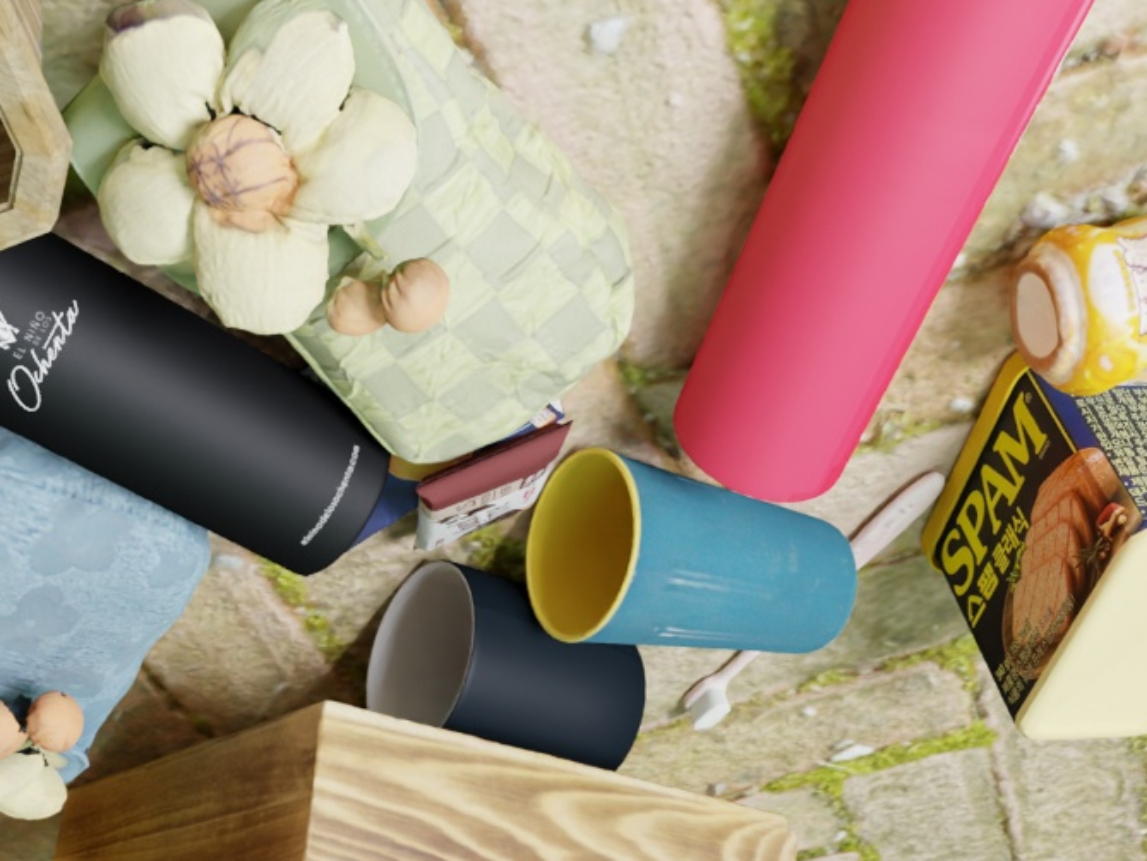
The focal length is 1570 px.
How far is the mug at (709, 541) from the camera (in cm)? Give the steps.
Edges: (526, 545), (857, 564)
True span ≈ 13.7 cm
Apparent span = sqrt((857 - 526)^2 + (564 - 545)^2) = 332 px
Distance = focal length * true span / apparent span = 1570 * 13.7 / 332 = 64.8 cm
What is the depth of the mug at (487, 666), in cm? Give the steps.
Edges: (377, 629), (646, 694)
True span ≈ 12.2 cm
Apparent span = sqrt((646 - 377)^2 + (694 - 629)^2) = 277 px
Distance = focal length * true span / apparent span = 1570 * 12.2 / 277 = 69.1 cm
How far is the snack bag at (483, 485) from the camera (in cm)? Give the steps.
Edges: (414, 547), (569, 422)
True span ≈ 7.4 cm
Apparent span = sqrt((569 - 414)^2 + (547 - 422)^2) = 199 px
Distance = focal length * true span / apparent span = 1570 * 7.4 / 199 = 58.4 cm
